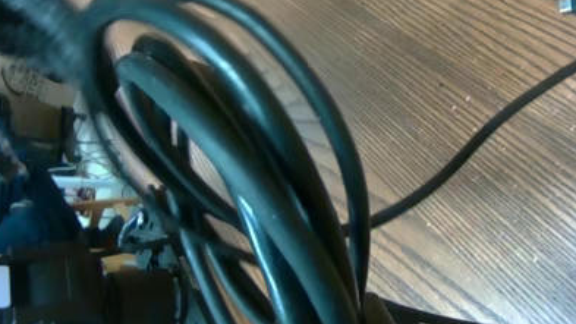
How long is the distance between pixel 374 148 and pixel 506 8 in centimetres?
12.6

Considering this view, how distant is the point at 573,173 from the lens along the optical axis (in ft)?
0.72

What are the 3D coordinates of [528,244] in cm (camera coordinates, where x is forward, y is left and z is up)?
(23.6, -12.6, -4.3)

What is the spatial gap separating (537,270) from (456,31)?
148 mm

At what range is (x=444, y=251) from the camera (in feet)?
0.91

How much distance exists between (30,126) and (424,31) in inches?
148.15

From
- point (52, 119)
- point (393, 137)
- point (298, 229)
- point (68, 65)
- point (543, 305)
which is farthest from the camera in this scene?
point (52, 119)

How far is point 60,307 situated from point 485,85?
13.34 inches

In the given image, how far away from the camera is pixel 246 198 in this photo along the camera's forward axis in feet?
0.22

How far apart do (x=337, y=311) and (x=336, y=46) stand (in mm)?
328

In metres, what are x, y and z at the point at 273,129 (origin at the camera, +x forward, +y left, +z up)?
(0.068, 0.002, 0.005)

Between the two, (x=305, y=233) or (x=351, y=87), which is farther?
(x=351, y=87)

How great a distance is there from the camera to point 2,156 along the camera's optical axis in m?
0.11

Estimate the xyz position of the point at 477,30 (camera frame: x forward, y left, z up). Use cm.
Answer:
(27.1, -11.4, 7.9)

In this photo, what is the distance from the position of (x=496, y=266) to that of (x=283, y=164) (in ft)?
0.73

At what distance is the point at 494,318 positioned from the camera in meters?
0.25

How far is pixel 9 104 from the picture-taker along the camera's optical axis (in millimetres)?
3571

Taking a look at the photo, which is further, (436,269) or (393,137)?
(393,137)

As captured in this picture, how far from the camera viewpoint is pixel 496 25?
0.26 metres

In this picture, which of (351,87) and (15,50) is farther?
(351,87)

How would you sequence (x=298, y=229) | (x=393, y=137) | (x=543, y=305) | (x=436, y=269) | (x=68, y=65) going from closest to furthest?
(x=298, y=229) < (x=68, y=65) < (x=543, y=305) < (x=436, y=269) < (x=393, y=137)

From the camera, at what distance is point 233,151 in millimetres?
67

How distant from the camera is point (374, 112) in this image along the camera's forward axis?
0.33 m
